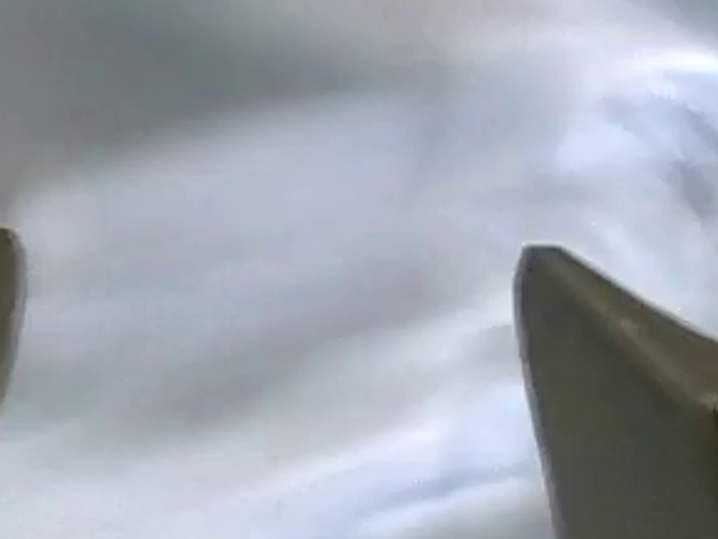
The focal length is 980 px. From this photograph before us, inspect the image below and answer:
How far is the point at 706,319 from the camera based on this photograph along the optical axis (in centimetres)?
24.2

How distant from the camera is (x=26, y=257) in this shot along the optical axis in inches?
6.01

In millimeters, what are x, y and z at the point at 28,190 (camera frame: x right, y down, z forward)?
(-52, -12, 149)

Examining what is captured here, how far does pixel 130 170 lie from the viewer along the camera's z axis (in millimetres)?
155

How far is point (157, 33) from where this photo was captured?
0.148 metres

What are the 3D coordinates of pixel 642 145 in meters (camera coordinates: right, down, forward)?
(0.059, -0.026, 0.206)

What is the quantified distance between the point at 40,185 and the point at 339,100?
2.05 inches

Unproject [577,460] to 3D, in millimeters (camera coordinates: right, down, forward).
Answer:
(26, 23, 122)

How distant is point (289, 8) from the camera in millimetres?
156

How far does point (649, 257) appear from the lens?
222mm

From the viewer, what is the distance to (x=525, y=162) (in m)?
0.193

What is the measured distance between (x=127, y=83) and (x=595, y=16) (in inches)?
3.58

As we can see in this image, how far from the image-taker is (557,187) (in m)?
0.200

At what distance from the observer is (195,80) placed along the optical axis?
15.4 cm
